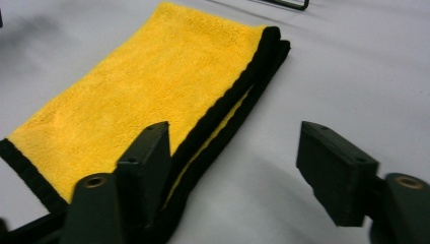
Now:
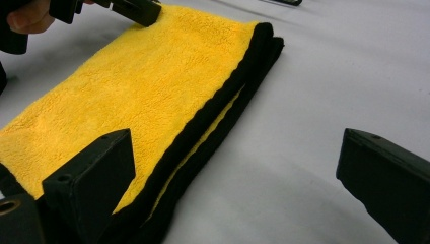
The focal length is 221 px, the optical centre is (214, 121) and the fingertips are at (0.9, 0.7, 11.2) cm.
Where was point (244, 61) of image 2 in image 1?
[252, 63]
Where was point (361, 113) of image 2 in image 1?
[364, 113]
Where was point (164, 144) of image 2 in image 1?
[178, 140]
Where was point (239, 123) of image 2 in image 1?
[248, 121]
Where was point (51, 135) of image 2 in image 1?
[68, 130]
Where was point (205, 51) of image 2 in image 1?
[215, 53]
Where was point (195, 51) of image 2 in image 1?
[205, 52]
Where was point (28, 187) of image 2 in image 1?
[50, 178]
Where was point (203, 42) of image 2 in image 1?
[213, 44]
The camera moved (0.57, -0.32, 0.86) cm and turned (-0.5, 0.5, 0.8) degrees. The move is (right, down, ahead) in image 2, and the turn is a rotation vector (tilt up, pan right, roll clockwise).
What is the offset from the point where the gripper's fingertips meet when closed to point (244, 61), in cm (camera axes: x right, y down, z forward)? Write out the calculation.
Same point in image 1: (252, 63)
Lens distortion: small
Without the rotation = (252, 63) rotated by (0.5, -0.5, -0.8) degrees = (249, 61)
Shift in x = 249 - 244 = 5 px, too small to triangulate
Depth: about 15.4 cm
Right of the camera = (x - centre x) * depth / focal length = (244 - 214) * 15.4 / 221 = 2.1 cm
Down from the camera = (y - centre y) * depth / focal length = (61 - 121) * 15.4 / 221 = -4.2 cm
Offset = (right, down, depth) - fingertips = (2.1, -4.2, 15.4) - (0.9, 0.7, 11.2) = (1.2, -4.9, 4.2) cm
If I closed now, would that point be between the fingertips? no
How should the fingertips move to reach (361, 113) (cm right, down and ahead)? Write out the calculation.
Same point in image 1: (364, 113)
Lens distortion: small
Without the rotation = (364, 113) rotated by (0.5, -0.5, -0.8) degrees = (361, 109)
Shift in y = 109 - 113 = -4 px, too small to triangulate
Depth: about 13.6 cm
Right of the camera = (x - centre x) * depth / focal length = (361 - 214) * 13.6 / 221 = 9.0 cm
Down from the camera = (y - centre y) * depth / focal length = (113 - 121) * 13.6 / 221 = -0.5 cm
Offset = (right, down, depth) - fingertips = (9.0, -0.5, 13.6) - (0.9, 0.7, 11.2) = (8.1, -1.2, 2.4) cm
If I closed now, would that point be between the fingertips? no
